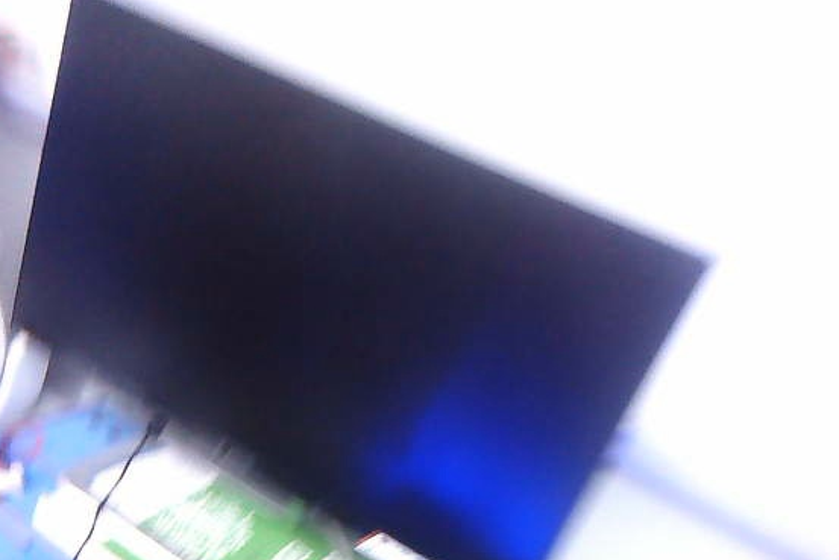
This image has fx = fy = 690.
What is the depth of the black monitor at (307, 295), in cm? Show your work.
True size ~ 29.1 cm
Edges: (233, 444), (392, 126)
Size in pixels = sqrt((392 - 233)**2 + (444 - 126)**2) = 356 px
Distance from the camera = focal length * true size / size in pixels = 690 * 29.1 / 356 = 56.4 cm
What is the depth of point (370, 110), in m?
0.483
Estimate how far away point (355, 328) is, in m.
0.519
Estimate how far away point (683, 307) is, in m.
0.433
